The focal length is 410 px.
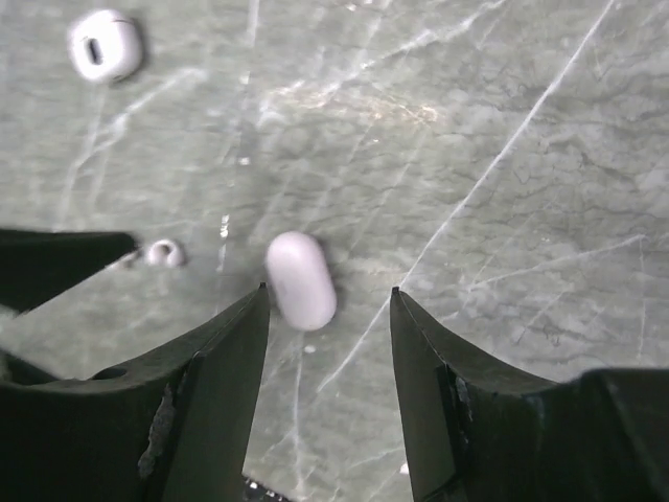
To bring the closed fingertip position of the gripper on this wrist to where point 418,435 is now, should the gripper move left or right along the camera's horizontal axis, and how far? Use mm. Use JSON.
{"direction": "right", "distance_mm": 22}

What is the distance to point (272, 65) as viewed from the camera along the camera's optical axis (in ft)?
0.898

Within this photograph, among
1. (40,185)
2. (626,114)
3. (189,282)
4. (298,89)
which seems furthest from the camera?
(40,185)

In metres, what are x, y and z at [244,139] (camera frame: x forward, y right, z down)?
(0.291, -0.069, -0.077)

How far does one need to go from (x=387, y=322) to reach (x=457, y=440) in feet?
0.699

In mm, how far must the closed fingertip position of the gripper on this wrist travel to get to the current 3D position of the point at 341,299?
135

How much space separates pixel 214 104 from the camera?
295mm

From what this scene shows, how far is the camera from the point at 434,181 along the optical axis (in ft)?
0.813

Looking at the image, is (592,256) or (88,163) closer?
(592,256)

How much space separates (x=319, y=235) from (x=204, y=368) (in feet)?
0.663

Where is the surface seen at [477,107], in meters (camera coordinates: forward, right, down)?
(0.232, 0.077, -0.080)

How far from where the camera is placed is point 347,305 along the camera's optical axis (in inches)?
11.10

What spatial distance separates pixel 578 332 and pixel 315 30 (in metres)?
0.241

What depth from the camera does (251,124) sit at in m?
0.287

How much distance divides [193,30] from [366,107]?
5.64 inches

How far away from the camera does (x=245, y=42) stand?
278 mm

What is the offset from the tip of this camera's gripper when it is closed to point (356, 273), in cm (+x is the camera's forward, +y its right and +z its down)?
(12.7, 1.5, -0.2)

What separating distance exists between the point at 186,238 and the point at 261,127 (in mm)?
109

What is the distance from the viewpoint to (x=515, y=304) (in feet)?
0.794

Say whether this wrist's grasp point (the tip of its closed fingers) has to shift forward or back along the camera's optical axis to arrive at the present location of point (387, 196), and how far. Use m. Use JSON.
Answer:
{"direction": "forward", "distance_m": 0.110}

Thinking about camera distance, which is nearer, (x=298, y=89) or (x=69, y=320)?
(x=298, y=89)

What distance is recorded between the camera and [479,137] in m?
0.235

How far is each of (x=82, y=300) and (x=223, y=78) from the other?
25.0cm

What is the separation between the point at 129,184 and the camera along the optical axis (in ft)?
1.105

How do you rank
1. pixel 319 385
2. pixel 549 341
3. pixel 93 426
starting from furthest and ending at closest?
pixel 319 385, pixel 549 341, pixel 93 426

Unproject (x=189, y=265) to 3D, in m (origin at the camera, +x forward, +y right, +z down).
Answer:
(0.327, -0.121, 0.013)

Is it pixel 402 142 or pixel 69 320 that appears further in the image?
pixel 69 320
